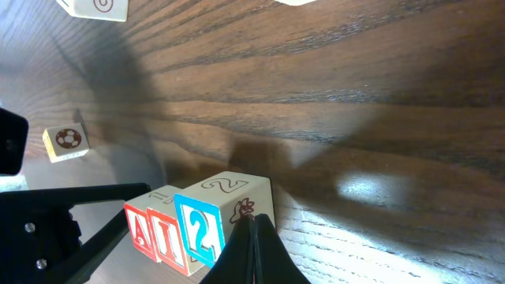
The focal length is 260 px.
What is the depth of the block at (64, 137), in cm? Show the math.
Real size ≈ 3.2 cm
Endpoints: (62, 126), (69, 158)
Size in the image = √((69 − 62)² + (158 − 126)²) = 33 px
Depth = focal length × real size / size in the image = 260 × 3.2 / 33 = 25.2 cm
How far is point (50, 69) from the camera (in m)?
0.29
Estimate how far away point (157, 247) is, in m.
0.13
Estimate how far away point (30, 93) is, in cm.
39.5
